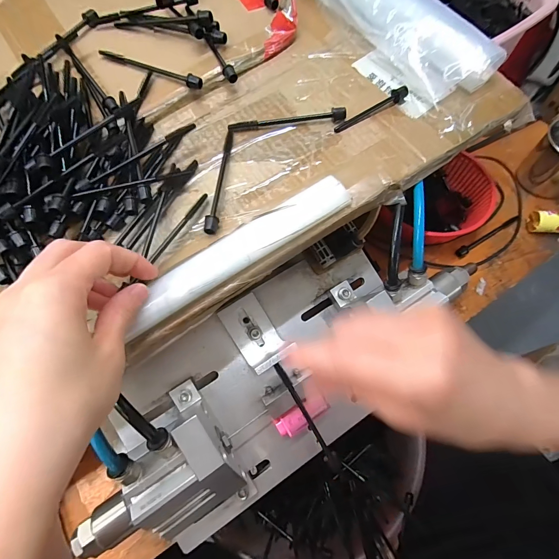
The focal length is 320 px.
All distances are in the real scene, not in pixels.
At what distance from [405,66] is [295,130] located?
0.118 meters

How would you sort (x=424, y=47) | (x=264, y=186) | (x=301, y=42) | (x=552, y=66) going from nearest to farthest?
(x=264, y=186), (x=424, y=47), (x=301, y=42), (x=552, y=66)

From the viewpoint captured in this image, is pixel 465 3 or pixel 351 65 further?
pixel 465 3

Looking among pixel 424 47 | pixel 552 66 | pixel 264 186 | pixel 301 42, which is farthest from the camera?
pixel 552 66

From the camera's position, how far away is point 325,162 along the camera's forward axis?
0.260 metres

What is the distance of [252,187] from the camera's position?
253mm

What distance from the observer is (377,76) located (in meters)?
0.295

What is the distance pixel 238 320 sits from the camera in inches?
11.51

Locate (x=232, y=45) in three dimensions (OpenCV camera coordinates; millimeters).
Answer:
(-44, -217, 299)

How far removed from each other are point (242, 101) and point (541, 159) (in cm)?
38.1

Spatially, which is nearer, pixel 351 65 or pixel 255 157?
pixel 255 157

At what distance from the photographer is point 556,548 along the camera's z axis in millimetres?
338

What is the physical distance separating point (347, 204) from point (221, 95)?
16.2cm

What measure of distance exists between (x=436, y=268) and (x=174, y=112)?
1.034 feet

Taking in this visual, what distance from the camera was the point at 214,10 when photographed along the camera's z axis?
12.00 inches

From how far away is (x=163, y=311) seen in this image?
21.0cm

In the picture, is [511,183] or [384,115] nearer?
[384,115]

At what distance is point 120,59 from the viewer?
0.290 meters

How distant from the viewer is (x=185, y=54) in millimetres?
296

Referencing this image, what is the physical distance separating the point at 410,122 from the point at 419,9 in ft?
0.338

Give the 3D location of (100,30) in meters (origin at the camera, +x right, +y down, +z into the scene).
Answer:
(-0.168, -0.234, 0.302)

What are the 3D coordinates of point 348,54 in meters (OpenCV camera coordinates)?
(0.066, -0.214, 0.306)

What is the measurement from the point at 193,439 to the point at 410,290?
0.202 m
